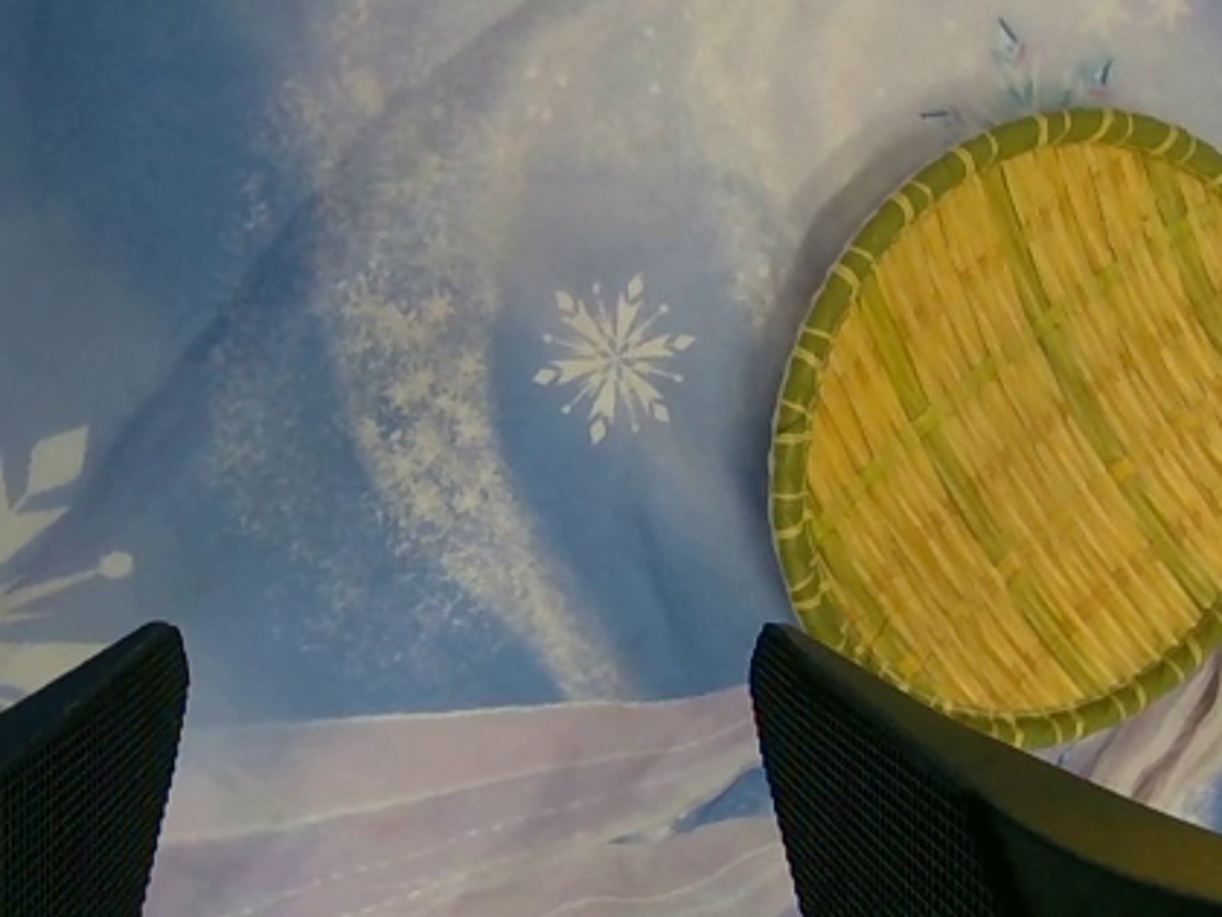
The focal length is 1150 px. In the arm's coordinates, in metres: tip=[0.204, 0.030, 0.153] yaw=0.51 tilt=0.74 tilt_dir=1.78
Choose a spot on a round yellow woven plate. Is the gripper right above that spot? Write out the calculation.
Round yellow woven plate: at (1048, 423)
Spot straight below the gripper: (325, 492)
Gap right in the image ≈ 0.205 m
Gap up in the image ≈ 0.012 m
Image right, in the arm's axes = (cos(yaw), sin(yaw)) = (cos(0.51), sin(0.51)) = (0.873, 0.488)
Image up, in the arm's axes = (-sin(yaw), cos(yaw)) = (-0.488, 0.873)
Move = gap right × image right + gap up × image up = 0.205 × (0.873, 0.488) + 0.012 × (-0.488, 0.873) = (0.173, 0.111) m
Target = tip + move = (0.204, 0.030) + (0.173, 0.111) = (0.377, 0.141) m
Length of the move = √(0.173² + 0.111²) = 0.206 m
Lined up (within 0.02 m)? 0.206 ≥ 0.02, so no
